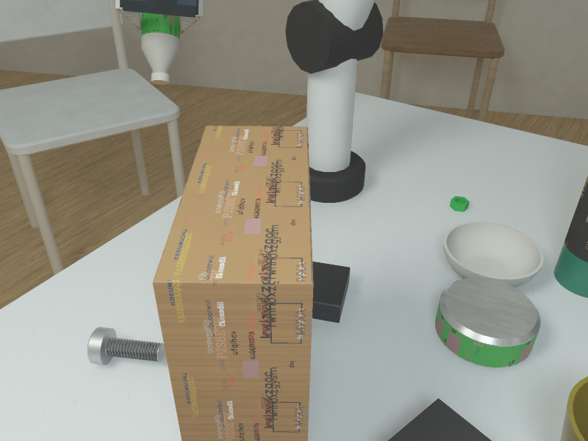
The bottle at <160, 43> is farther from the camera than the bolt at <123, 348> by 440 millimeters.
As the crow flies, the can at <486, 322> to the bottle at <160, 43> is 690 millimeters.
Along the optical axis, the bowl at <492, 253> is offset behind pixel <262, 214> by 317 millimeters.
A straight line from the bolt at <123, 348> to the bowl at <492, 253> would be 387 millimeters long.
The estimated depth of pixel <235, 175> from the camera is 295 millimeters.
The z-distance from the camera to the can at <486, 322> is 454 millimeters.
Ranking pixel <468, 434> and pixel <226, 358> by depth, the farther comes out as pixel <468, 434>.
